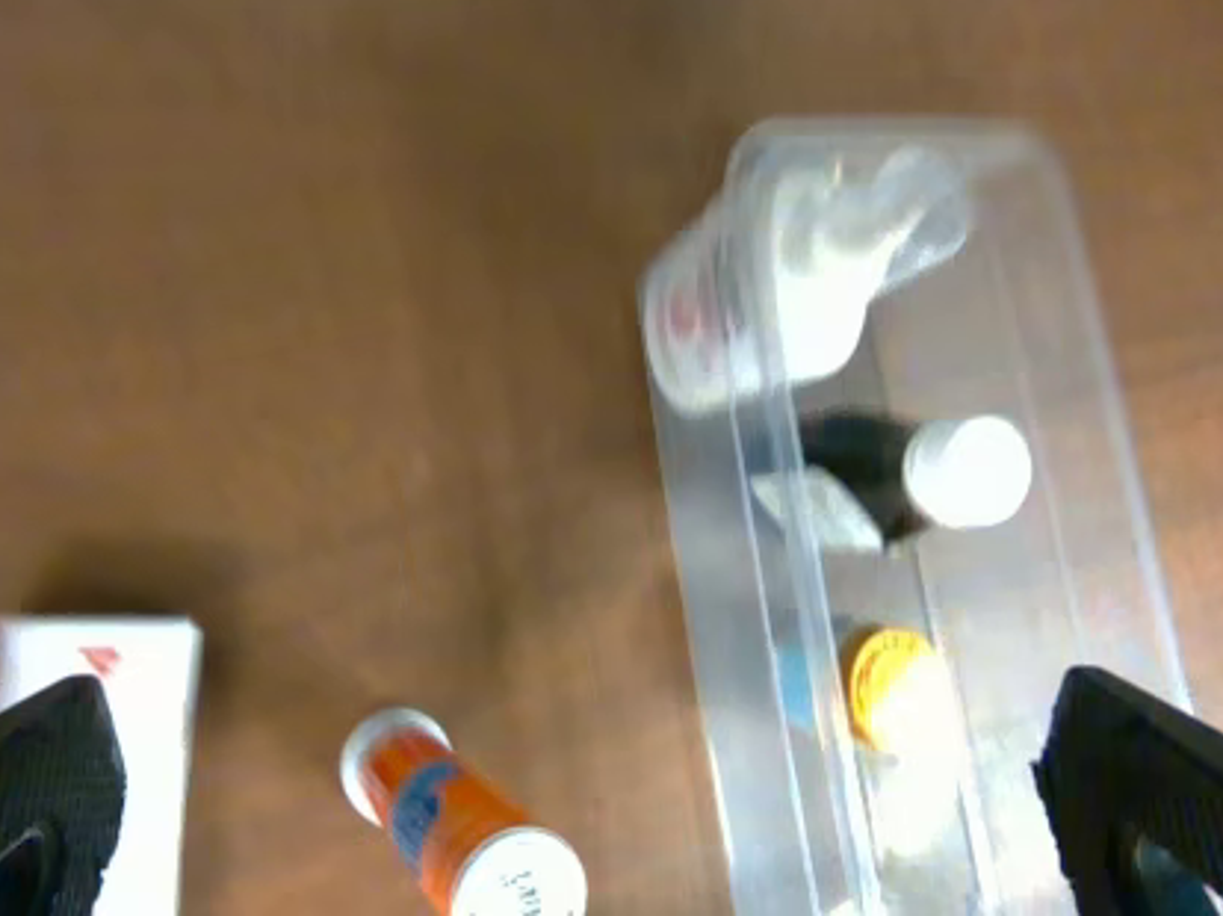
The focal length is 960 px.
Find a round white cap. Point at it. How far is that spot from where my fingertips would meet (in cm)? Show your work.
Where the fingertips would meet: at (580, 726), depth ≈ 9.5 cm
Round white cap: at (545, 870), depth ≈ 18.9 cm
Forward = object depth − fingertip depth = 18.9 − 9.5 = 9.4 cm
Right of the fingertips ≈ -0.8 cm
Down from the fingertips ≈ 6.2 cm
Straight-line distance = √(forward² + right² + down²) = √(9.4² + (-0.8)² + 6.2²) = 11.3 cm
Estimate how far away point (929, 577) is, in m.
0.398
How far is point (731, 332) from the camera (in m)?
0.307
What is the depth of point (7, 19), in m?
0.314
